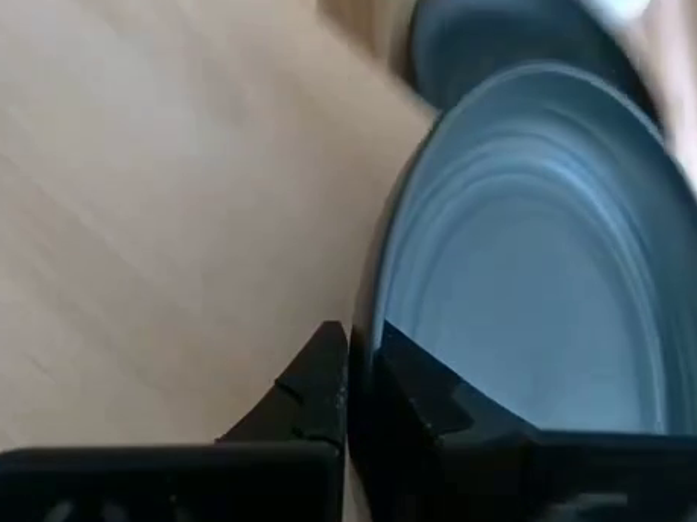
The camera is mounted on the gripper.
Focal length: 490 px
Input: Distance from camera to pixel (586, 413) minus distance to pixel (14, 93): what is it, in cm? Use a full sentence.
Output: Along the optical axis, pixel (586, 413) lies beyond pixel (14, 93) by 2.1 centimeters.
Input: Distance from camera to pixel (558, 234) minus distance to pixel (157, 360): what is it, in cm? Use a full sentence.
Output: Along the optical axis, pixel (558, 234) lies beyond pixel (157, 360) by 2.4 centimeters.
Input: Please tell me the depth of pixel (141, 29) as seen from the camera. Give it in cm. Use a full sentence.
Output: From the viewpoint of this photo, pixel (141, 29) is 15.4 centimeters away.
